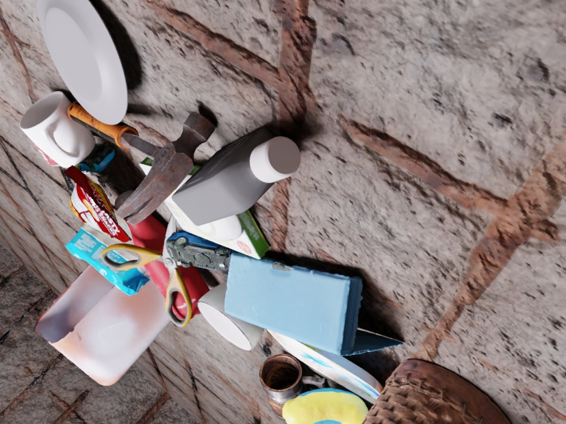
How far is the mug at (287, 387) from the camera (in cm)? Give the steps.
Edges: (275, 412), (324, 377)
True span ≈ 10.5 cm
Span in the image = √((324 - 275)² + (412 - 377)²) = 60 px
Focal length ≈ 630 px
Depth = focal length × true span / span in the image = 630 × 10.5 / 60 = 110.2 cm
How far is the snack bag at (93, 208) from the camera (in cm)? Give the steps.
Edges: (74, 166), (120, 242)
True span ≈ 14.2 cm
Span in the image = √((120 - 74)² + (242 - 166)²) = 89 px
Depth = focal length × true span / span in the image = 630 × 14.2 / 89 = 100.5 cm
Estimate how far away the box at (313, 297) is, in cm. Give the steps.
Edges: (224, 307), (401, 343)
True span ≈ 23.0 cm
Span in the image = √((401 - 224)² + (343 - 307)²) = 181 px
Depth = focal length × true span / span in the image = 630 × 23.0 / 181 = 80.1 cm
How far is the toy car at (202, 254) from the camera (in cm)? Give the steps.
Edges: (165, 244), (230, 258)
True span ≈ 9.6 cm
Span in the image = √((230 - 165)² + (258 - 244)²) = 66 px
Depth = focal length × true span / span in the image = 630 × 9.6 / 66 = 91.6 cm
